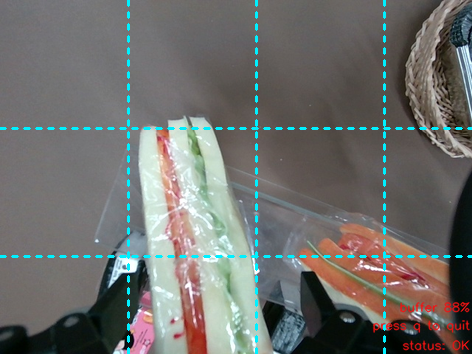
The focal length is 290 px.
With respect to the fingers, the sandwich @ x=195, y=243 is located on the left.
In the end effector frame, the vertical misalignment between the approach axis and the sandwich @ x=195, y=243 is 24mm up.
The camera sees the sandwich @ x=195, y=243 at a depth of 137mm.
